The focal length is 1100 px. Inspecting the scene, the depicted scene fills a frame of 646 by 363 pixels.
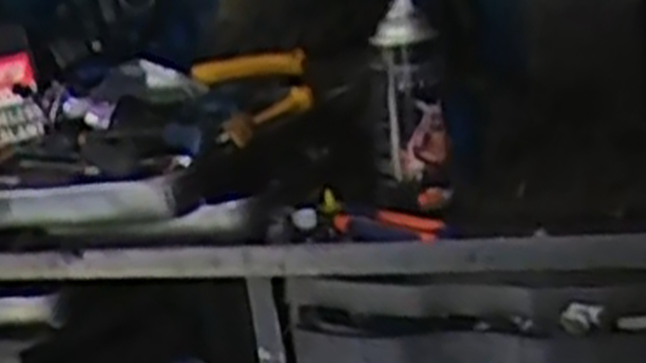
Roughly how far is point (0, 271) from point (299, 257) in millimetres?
292

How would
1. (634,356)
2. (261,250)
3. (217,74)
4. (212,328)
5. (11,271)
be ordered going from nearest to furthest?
(634,356)
(261,250)
(11,271)
(217,74)
(212,328)

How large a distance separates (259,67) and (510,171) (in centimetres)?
27.0

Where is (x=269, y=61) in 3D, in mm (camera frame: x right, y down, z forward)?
(-51, -115, 1058)

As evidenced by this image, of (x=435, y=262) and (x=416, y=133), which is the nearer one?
(x=435, y=262)

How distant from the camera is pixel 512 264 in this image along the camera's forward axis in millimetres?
818

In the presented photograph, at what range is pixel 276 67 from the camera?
106.3 centimetres

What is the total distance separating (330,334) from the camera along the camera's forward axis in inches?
34.62

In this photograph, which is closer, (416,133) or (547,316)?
(547,316)

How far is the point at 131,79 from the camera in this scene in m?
1.144

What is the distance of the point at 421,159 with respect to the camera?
0.934 m

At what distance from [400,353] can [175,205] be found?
21.0cm

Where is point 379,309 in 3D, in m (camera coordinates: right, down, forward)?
(0.045, 0.101, 0.866)

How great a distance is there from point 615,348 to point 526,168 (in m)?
0.329

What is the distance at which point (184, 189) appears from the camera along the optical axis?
2.870 feet

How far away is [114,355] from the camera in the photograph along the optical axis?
50.80 inches

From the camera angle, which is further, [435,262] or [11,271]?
[11,271]

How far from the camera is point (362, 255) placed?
836 mm

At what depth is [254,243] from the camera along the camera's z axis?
87.9 cm

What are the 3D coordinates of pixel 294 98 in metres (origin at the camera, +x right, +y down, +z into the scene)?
(-0.027, -0.078, 1.043)

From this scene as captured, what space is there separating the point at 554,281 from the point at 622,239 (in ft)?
0.229

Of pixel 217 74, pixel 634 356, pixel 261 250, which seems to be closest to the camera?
pixel 634 356

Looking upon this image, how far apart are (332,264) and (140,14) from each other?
0.650m
